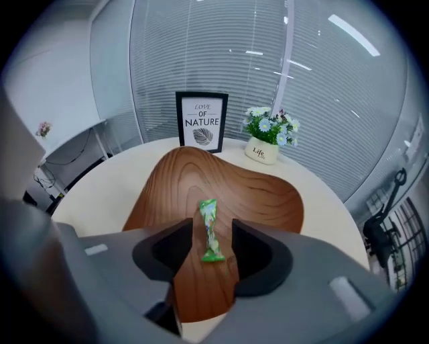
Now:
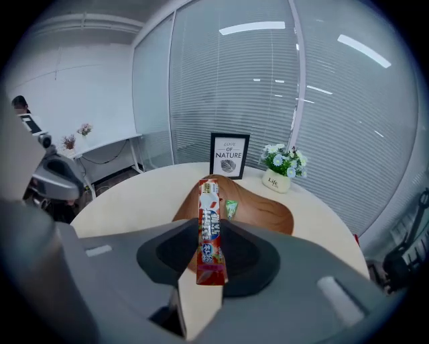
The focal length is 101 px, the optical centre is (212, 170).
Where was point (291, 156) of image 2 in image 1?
[279, 121]
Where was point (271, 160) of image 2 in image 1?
[255, 126]
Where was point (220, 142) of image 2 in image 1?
[189, 104]
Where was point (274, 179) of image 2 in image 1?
[260, 149]
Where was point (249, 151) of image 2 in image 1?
[227, 120]
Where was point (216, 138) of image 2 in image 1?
[184, 99]
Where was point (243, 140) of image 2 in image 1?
[220, 100]
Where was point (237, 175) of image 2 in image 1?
[215, 147]
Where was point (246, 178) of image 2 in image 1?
[226, 151]
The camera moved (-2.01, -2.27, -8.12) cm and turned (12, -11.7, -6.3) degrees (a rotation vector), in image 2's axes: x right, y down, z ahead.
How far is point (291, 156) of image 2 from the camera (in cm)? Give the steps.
Same point in image 1: (279, 121)
Lens distortion: too large to triangulate
Depth ~ 31.9 cm
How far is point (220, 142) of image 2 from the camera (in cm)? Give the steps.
Same point in image 1: (189, 104)
Lens distortion: too large to triangulate
Depth ~ 36.6 cm
